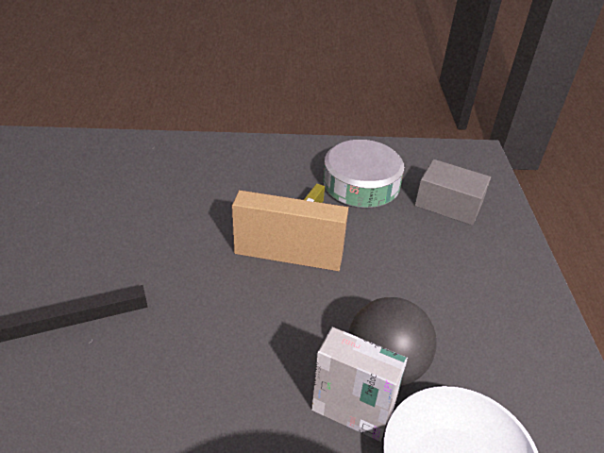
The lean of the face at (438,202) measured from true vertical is 0°.
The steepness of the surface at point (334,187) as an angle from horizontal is 90°.
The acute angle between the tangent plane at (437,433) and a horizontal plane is 2°.
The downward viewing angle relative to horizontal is 42°.
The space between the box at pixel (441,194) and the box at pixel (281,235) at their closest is 4.4 inches.
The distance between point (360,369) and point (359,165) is 11.0 inches.
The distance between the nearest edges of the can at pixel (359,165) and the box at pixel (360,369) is 8.5 inches.
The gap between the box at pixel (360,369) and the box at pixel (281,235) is 4.8 inches.
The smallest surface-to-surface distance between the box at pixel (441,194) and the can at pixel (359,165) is 0.8 inches.
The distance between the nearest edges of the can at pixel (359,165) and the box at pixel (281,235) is 2.8 inches.
